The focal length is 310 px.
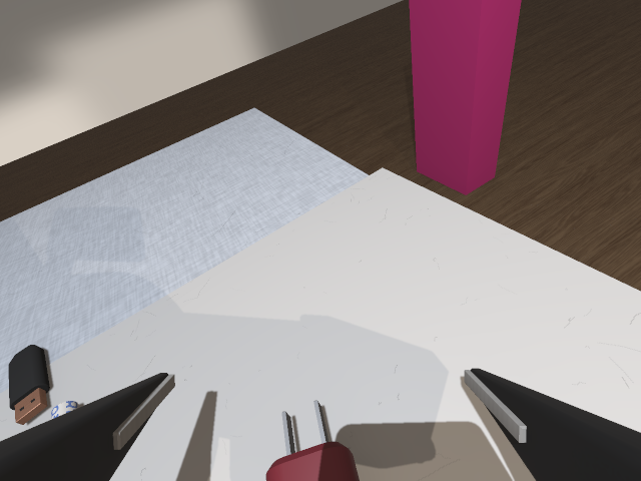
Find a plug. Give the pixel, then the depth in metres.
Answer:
[28,383], 0.165 metres

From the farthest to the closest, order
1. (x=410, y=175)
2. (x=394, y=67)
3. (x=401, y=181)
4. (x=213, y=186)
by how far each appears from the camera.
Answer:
(x=394, y=67), (x=410, y=175), (x=213, y=186), (x=401, y=181)

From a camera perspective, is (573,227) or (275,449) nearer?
(275,449)

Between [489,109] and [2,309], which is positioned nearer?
[2,309]

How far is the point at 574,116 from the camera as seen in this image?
1.398 meters

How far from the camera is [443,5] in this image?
34.79 inches

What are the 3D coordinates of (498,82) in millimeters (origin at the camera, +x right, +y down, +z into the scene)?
(557, -494, 967)

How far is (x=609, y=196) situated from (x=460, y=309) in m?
1.263

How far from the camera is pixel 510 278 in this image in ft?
0.490

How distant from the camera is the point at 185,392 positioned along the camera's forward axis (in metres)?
0.149

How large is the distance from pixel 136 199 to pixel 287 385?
0.898 ft

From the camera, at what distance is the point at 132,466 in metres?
0.130

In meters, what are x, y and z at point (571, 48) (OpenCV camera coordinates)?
(1.569, -1.199, 1.930)

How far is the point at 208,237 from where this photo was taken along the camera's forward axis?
23.8 centimetres

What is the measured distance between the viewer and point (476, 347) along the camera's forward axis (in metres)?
0.130

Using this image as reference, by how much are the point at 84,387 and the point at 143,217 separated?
0.162 meters

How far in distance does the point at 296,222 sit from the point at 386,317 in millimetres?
101

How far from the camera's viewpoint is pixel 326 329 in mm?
154
